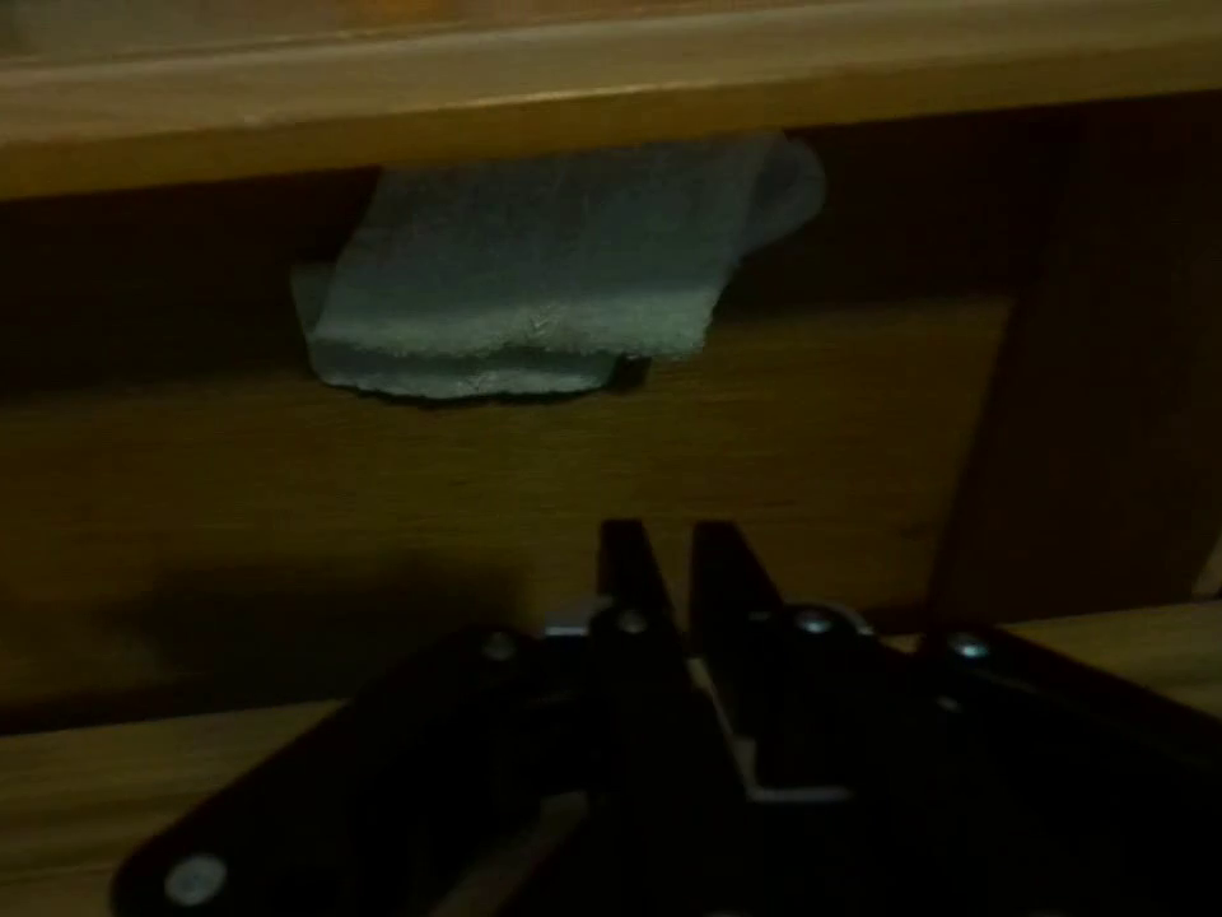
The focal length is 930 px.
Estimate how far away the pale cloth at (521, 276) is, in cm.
30.9
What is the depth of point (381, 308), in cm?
30.2
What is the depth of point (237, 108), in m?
0.176
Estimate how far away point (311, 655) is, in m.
0.441
